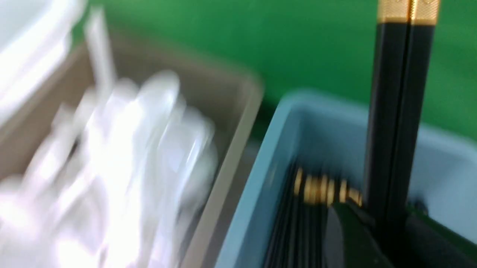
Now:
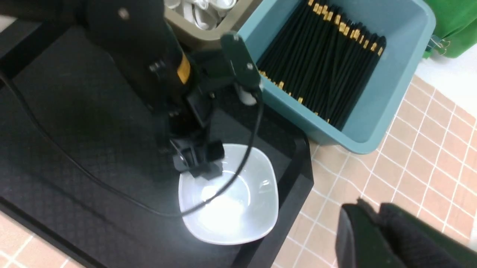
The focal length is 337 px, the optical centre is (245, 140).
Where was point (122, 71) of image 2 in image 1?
moved
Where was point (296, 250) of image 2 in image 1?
out of view
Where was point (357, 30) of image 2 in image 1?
hidden
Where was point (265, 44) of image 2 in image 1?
out of view
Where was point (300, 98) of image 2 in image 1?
out of view
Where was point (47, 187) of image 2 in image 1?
out of view
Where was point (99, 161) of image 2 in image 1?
out of view
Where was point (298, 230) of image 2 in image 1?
out of view
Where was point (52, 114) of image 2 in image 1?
out of view
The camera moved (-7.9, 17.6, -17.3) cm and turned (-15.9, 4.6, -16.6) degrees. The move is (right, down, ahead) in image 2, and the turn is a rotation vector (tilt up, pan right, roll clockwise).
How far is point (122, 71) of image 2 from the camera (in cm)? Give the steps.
In image 1: it moved, so can't triangulate
Estimated depth ≈ 27.0 cm
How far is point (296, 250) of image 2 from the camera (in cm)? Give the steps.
In image 1: out of view, so can't triangulate
Estimated depth ≈ 46.0 cm
